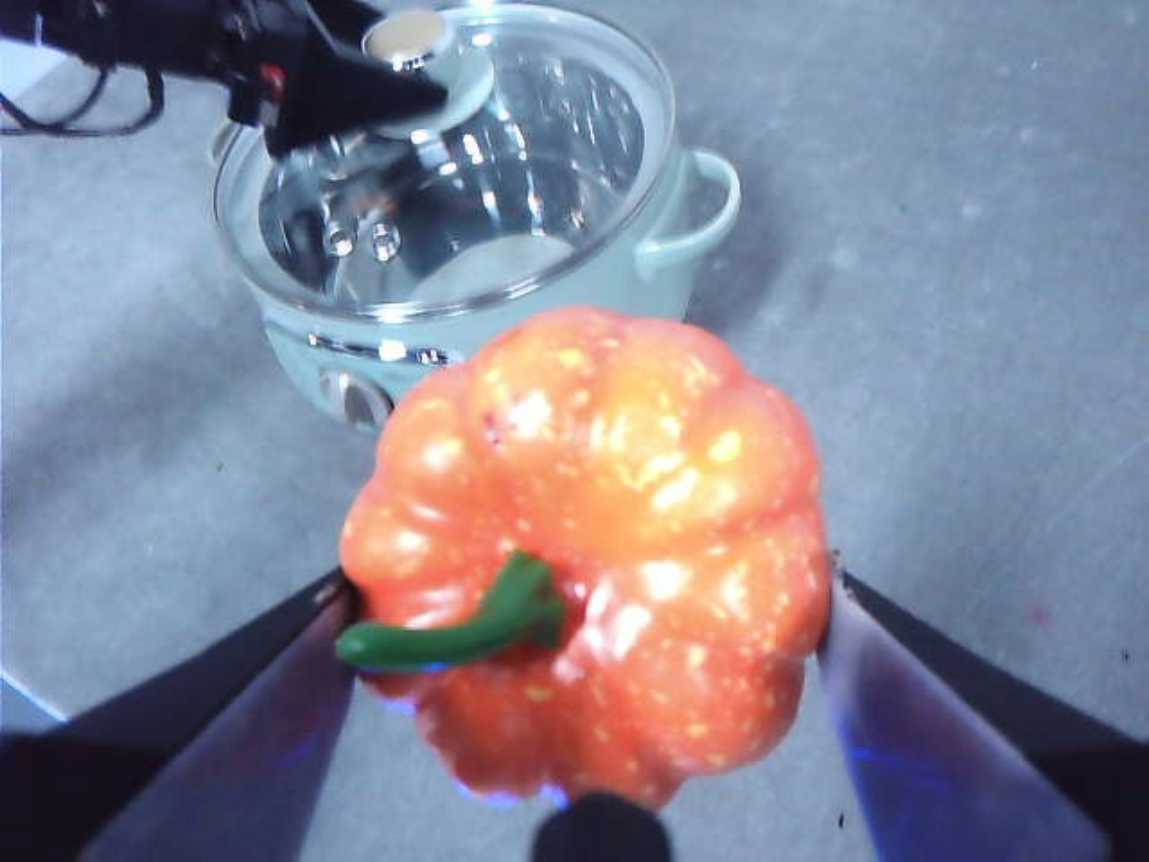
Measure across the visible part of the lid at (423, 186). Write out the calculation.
Real span: about 23.1 cm
Endpoints: (283, 298), (618, 32)
Apparent span = sqrt((618 - 283)^2 + (298 - 32)^2) = 428 px
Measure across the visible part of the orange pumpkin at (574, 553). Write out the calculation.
Real span: about 6.7 cm
Endpoints: (342, 534), (829, 575)
Apparent span = sqrt((829 - 342)^2 + (575 - 534)^2) = 489 px
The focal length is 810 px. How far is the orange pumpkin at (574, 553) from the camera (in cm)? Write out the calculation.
Depth = focal length * real span / apparent span = 810 * 6.7 / 489 = 11.1 cm
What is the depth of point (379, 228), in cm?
52.9
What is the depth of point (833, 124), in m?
0.59
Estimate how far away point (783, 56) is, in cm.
64.3
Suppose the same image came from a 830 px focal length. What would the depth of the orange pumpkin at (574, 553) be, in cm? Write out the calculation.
Depth = focal length * real span / apparent span = 830 * 6.7 / 489 = 11.4 cm
